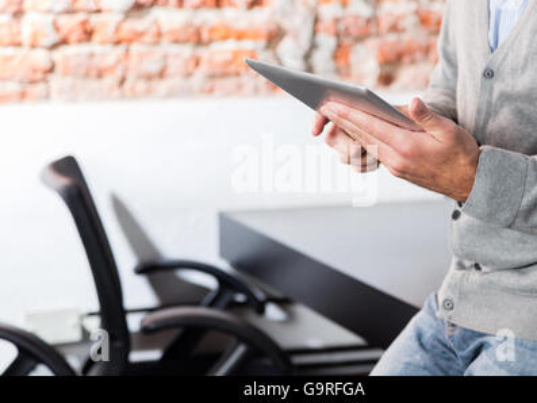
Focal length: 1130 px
3D distance between the black desk located at (346, 260) and the shirt cuff located at (498, 187): 0.62 metres
the shirt cuff located at (498, 187) camera depth: 1.41 metres
sensor-to-black desk located at (346, 260) distance: 1.99 metres
distance the point at (135, 84) to the point at (60, 126): 0.17 metres
camera range to the point at (135, 84): 2.29 metres
depth of the point at (60, 126): 2.25 metres
depth at the point at (282, 145): 2.36 metres
